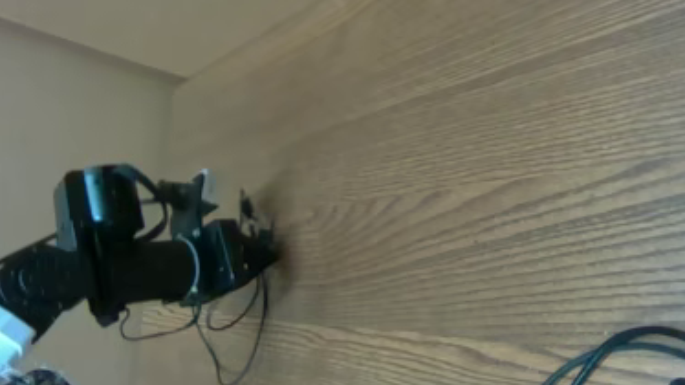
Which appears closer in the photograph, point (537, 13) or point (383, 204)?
point (537, 13)

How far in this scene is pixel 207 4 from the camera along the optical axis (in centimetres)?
75.7

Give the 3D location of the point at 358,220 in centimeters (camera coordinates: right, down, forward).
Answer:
(1.6, 2.8, 58.2)

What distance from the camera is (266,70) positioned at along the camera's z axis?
0.795 metres

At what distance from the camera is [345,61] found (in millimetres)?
650

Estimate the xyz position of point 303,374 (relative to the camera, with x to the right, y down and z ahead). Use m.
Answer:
(-0.039, 0.186, 0.609)

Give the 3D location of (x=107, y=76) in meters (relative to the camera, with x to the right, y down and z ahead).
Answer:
(-0.387, -0.192, 0.994)

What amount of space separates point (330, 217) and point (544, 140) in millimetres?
260

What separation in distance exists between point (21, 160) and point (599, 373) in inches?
33.94

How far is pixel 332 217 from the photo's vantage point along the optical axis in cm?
61.7

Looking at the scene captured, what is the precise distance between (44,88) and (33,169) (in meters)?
0.127

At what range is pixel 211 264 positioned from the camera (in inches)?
23.35

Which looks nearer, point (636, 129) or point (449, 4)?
point (636, 129)

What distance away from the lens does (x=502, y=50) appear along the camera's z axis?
471 millimetres

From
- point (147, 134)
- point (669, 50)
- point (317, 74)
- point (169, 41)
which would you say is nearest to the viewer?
point (669, 50)

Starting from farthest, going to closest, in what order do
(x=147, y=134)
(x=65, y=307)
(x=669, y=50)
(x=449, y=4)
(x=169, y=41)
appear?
(x=147, y=134) → (x=169, y=41) → (x=449, y=4) → (x=65, y=307) → (x=669, y=50)

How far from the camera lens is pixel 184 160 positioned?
3.172ft

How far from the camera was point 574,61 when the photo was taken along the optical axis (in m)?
0.415

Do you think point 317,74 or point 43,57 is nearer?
point 317,74

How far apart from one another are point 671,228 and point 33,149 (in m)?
0.888

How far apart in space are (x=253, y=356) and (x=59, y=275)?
0.270 meters

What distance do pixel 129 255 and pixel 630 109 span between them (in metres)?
0.422

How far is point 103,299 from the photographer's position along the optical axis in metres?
0.517
